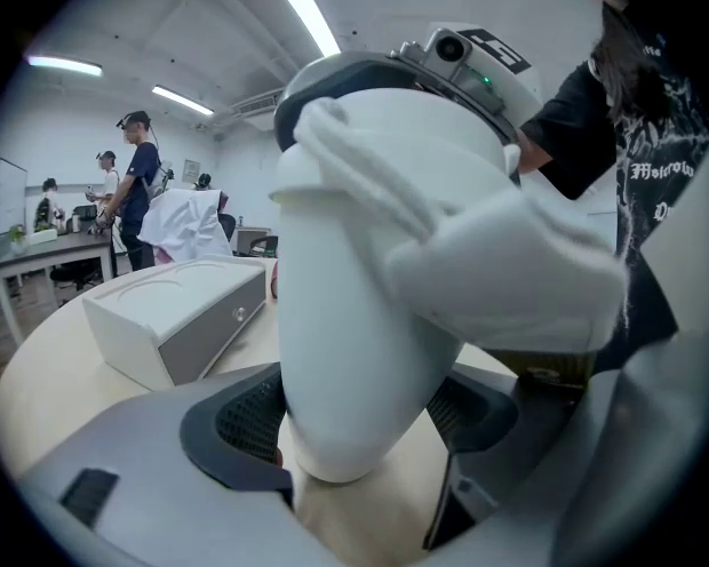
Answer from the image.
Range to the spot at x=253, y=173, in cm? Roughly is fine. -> 325 cm
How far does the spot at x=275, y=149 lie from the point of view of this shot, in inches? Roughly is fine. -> 119 in
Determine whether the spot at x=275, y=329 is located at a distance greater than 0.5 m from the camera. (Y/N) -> N
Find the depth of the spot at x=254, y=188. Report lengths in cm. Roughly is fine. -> 332 cm
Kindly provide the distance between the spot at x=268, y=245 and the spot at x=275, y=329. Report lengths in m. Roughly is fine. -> 2.98 m
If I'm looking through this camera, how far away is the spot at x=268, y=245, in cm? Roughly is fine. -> 280 cm
